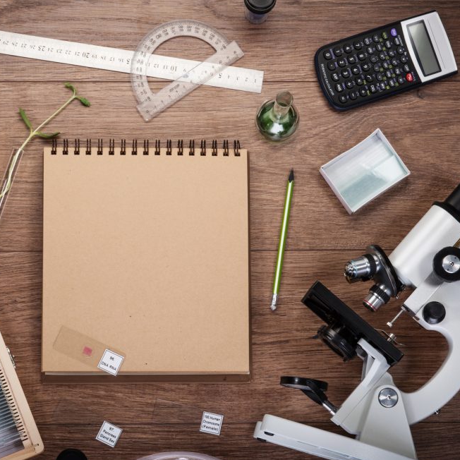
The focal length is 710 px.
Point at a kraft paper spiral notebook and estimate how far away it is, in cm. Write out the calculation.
Pixel: (147, 262)
Edges: (143, 142), (148, 379)
Span in the image = √((148 - 143)² + (379 - 142)²) = 237 px
Actual span ≈ 25.2 cm
Depth = focal length × actual span / span in the image = 710 × 25.2 / 237 = 75.5 cm
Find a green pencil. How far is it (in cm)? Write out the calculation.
Pixel: (283, 240)
Edges: (272, 309), (293, 168)
Span in the image = √((293 - 272)² + (309 - 168)²) = 143 px
Actual span ≈ 15.3 cm
Depth = focal length × actual span / span in the image = 710 × 15.3 / 143 = 76.0 cm
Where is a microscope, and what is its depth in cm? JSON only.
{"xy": [377, 349], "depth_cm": 67.0}
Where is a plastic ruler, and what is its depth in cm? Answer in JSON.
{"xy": [109, 58], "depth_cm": 78.0}
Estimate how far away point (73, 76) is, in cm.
77.8
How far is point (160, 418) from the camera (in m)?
0.759
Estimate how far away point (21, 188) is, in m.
0.770
